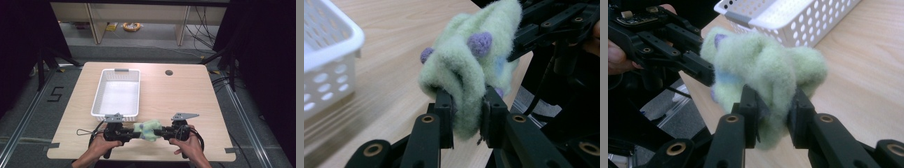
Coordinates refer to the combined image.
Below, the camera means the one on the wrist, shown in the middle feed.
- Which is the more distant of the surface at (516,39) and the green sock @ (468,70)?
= surface at (516,39)
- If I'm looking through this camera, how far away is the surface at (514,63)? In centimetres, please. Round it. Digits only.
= 15
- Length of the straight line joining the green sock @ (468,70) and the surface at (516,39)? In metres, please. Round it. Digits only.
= 0.08
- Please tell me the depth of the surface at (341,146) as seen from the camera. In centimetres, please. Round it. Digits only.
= 14
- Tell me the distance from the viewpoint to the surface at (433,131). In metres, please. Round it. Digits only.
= 0.06
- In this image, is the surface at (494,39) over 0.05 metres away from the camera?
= Yes.
